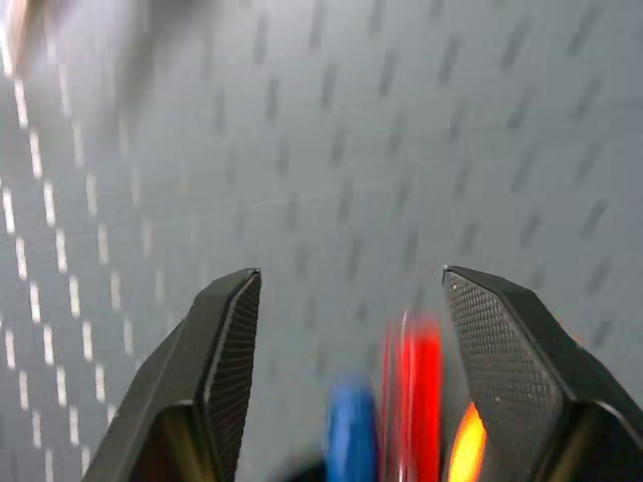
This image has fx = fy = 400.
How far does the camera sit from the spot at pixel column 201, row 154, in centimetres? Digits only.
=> 18
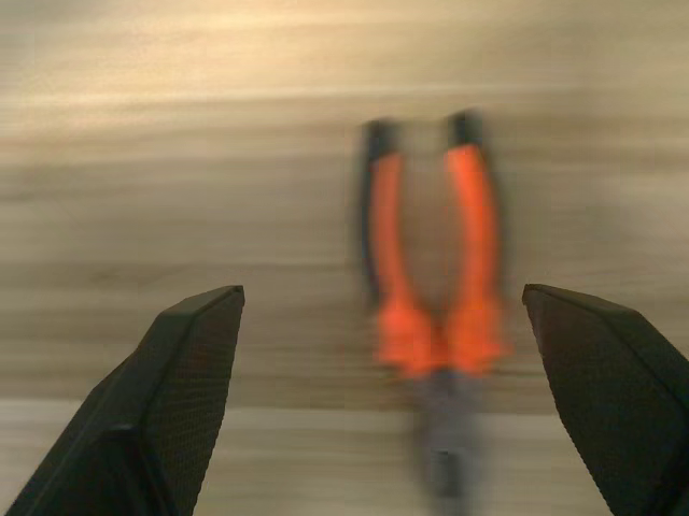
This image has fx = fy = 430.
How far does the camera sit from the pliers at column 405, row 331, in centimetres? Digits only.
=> 16
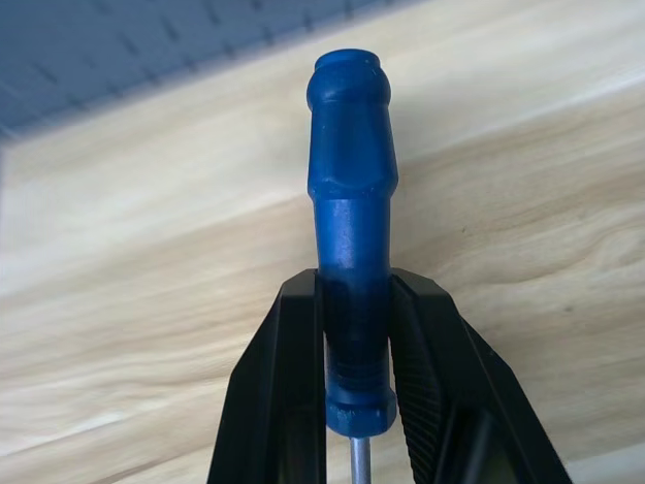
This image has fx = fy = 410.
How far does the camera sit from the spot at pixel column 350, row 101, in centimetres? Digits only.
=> 9
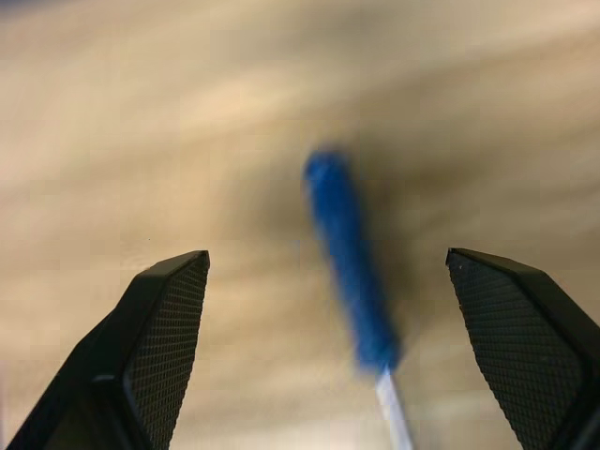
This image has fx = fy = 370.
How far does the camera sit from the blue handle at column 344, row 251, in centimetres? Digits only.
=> 15
